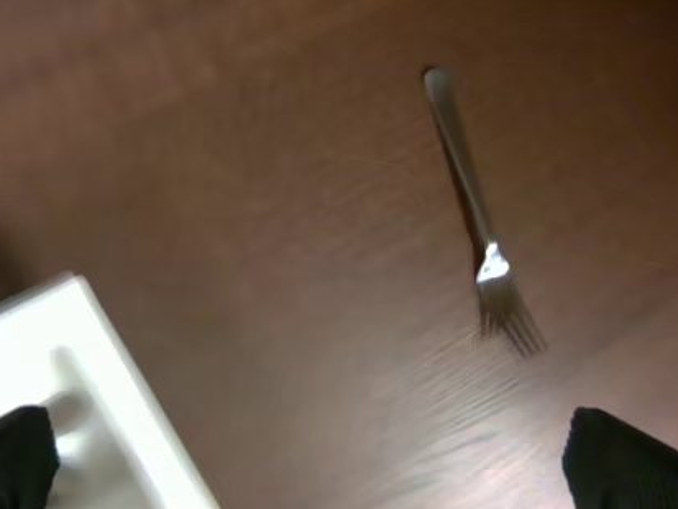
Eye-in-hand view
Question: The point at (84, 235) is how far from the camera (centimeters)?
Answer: 27 centimeters.

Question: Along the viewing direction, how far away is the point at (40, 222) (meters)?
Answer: 0.26 meters.

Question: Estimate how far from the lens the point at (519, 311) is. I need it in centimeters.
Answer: 36 centimeters.

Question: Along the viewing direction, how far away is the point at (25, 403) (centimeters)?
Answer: 25 centimeters.

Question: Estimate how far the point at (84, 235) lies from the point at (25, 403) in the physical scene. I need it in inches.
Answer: 3 inches.

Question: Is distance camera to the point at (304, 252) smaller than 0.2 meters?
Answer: No.

